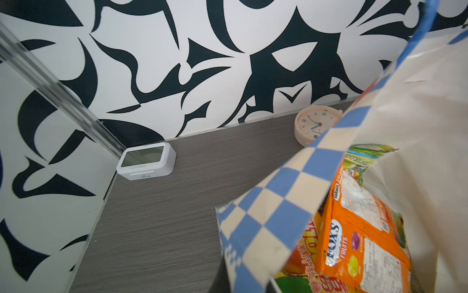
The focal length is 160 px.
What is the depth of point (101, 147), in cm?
51.3
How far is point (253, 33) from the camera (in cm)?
38.8
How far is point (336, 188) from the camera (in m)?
0.214
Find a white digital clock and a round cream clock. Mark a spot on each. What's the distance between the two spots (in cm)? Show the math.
White digital clock: pixel (148, 161), depth ≈ 42.1 cm
Round cream clock: pixel (316, 118), depth ≈ 43.6 cm
Offset across the image ≈ 45.1 cm
Depth offset = 43.6 − 42.1 = 1.5 cm
Distance = √(offset across the image² + depth offset²) = √(45.1² + 1.5²) = 45.1 cm
